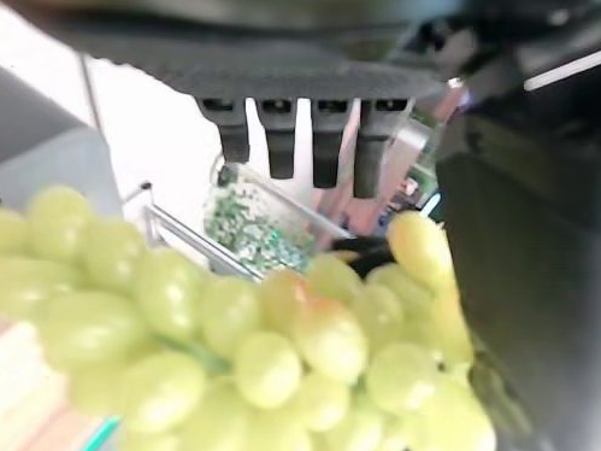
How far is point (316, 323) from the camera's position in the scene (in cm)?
10.3

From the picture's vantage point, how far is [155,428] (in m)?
0.10

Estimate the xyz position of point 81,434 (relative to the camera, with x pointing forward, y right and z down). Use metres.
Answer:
(0.604, -0.356, 0.338)

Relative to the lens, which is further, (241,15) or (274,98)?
(274,98)

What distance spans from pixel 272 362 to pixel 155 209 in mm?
1353

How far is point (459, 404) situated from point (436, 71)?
0.324ft

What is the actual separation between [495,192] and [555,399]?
1.99 inches

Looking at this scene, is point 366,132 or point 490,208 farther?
point 366,132

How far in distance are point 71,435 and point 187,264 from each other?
67.2 centimetres

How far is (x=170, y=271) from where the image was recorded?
0.11 m

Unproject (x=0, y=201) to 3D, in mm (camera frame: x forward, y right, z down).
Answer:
(394, -323, -26)

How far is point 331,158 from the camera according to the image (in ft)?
0.43

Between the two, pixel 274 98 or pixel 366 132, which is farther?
pixel 366 132

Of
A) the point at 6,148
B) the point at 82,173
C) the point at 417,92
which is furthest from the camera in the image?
the point at 82,173

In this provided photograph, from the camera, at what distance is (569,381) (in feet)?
0.25

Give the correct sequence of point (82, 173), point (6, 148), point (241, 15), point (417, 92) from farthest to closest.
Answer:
point (82, 173)
point (6, 148)
point (417, 92)
point (241, 15)

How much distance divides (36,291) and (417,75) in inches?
4.45

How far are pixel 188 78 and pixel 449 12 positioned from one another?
4.5 centimetres

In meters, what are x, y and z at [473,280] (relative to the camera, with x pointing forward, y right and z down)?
(0.082, 0.038, 0.012)

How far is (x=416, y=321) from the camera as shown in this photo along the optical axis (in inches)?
5.09

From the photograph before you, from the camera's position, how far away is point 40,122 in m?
0.42

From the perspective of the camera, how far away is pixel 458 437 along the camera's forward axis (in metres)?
0.11

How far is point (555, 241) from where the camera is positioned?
62 mm
